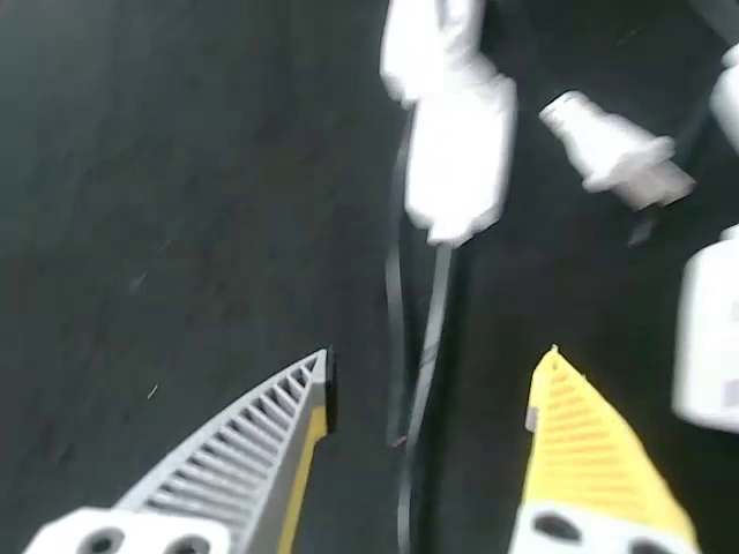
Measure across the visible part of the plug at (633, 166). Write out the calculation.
Actual span ≈ 5.4 cm
Edge pixels: (542, 120), (686, 193)
Apparent span = √((686 - 542)² + (193 - 120)²) = 161 px
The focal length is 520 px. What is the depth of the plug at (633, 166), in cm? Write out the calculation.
Depth = focal length · actual span / apparent span = 520 · 5.4 / 161 = 17.4 cm
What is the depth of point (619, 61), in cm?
18.9
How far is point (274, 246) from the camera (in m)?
0.211
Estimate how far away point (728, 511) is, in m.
0.142
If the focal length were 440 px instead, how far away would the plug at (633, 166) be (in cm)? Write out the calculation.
Depth = focal length · actual span / apparent span = 440 · 5.4 / 161 = 14.8 cm
